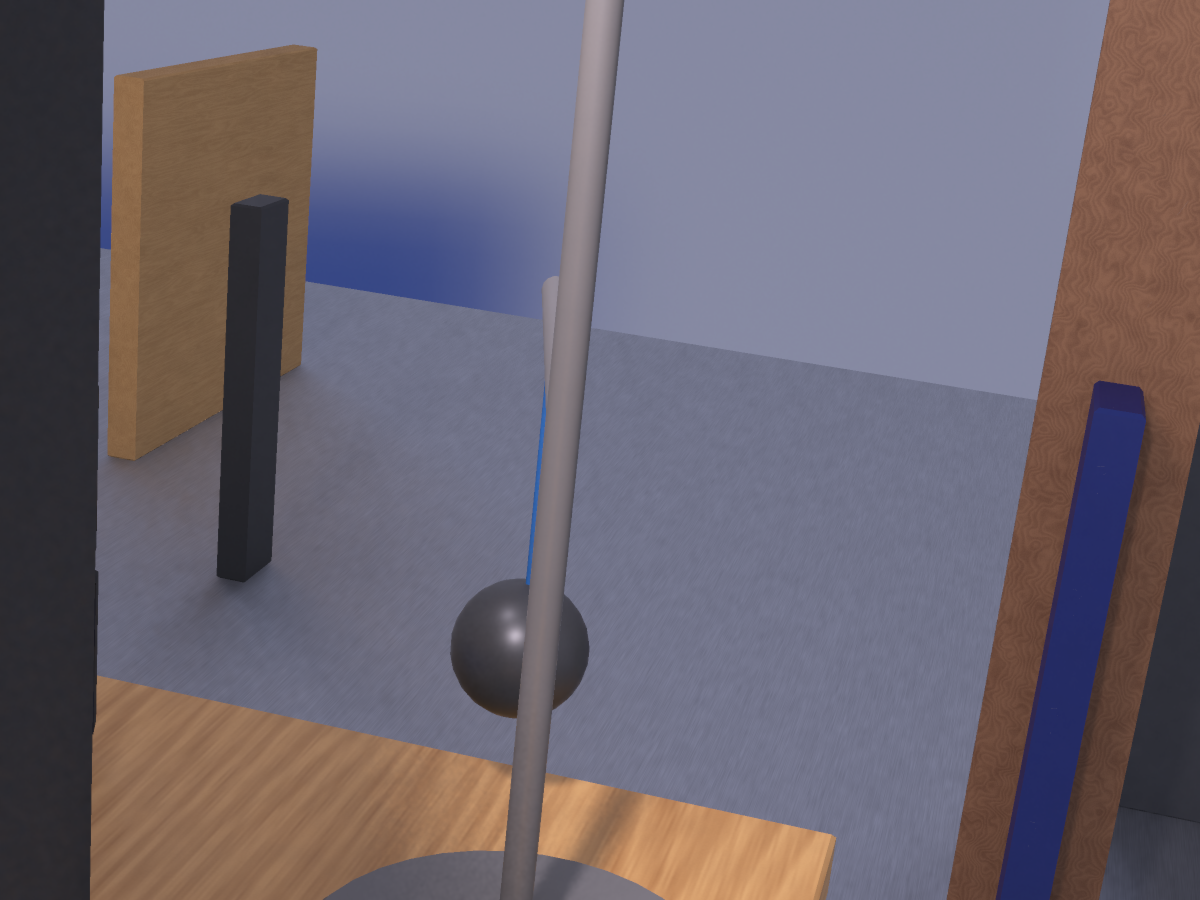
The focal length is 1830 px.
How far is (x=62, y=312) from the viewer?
42.6 centimetres

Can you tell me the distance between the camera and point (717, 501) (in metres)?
3.888

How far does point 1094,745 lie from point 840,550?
1.916 m

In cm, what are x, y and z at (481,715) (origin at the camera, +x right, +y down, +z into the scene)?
(-18.3, 41.0, 282.6)

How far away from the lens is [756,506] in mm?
3882

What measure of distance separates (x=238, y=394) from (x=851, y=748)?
3.879ft

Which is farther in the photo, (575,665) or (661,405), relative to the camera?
(661,405)

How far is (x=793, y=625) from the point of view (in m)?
3.288

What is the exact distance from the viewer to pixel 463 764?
78.1 cm

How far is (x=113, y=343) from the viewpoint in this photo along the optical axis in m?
3.694

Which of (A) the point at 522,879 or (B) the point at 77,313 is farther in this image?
(A) the point at 522,879

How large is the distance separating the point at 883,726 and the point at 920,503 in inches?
45.42

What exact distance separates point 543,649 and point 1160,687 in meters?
2.280

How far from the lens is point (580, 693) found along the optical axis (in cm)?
293.5

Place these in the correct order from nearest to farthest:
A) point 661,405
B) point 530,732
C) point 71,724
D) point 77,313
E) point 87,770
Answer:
point 77,313 < point 71,724 < point 87,770 < point 530,732 < point 661,405

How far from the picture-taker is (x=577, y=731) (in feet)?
9.211

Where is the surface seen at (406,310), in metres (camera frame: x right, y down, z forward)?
(-0.547, -0.394, 5.174)
